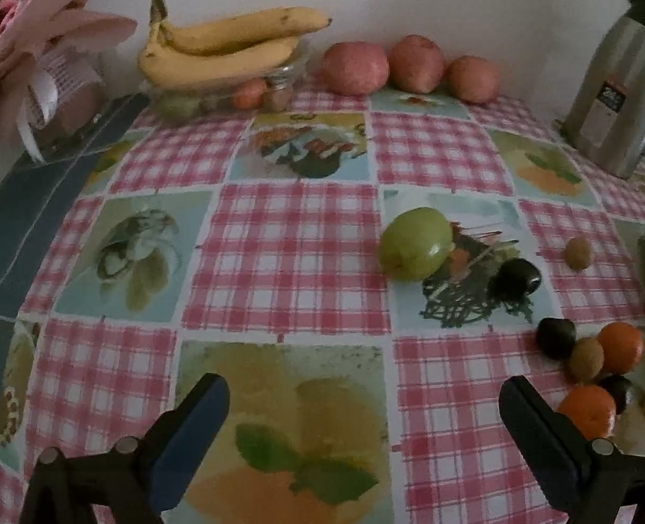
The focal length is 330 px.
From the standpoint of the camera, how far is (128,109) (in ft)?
1.216

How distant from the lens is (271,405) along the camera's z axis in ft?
0.496

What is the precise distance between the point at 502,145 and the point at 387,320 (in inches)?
9.51

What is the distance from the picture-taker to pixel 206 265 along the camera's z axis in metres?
0.203

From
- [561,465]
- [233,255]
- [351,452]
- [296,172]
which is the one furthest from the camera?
[296,172]

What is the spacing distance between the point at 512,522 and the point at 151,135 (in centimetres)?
44.6

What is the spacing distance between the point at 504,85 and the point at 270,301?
45.6 centimetres

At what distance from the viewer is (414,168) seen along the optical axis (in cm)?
25.7

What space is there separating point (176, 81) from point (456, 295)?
31.8 cm

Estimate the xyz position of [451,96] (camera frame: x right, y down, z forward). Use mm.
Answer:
(164, -223, 367)

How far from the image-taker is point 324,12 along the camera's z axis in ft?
1.072

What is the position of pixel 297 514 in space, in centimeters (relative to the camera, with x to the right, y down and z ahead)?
(-1.6, 11.6, 11.8)

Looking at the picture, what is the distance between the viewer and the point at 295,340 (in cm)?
17.3

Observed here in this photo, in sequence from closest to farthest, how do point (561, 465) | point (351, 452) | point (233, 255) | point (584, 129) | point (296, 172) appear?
point (561, 465) < point (351, 452) < point (233, 255) < point (296, 172) < point (584, 129)

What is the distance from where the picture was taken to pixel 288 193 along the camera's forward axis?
240 mm

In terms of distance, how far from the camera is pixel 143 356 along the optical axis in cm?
16.5

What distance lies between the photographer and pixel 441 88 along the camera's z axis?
377 millimetres

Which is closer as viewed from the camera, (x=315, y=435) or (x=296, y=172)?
(x=315, y=435)

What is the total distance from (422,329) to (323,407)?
0.232 feet

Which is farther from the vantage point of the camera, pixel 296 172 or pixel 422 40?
pixel 422 40

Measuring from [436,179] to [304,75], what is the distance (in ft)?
0.610

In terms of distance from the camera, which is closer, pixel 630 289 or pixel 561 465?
pixel 561 465

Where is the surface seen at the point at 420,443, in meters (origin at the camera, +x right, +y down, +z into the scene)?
(0.046, 0.089, 0.137)
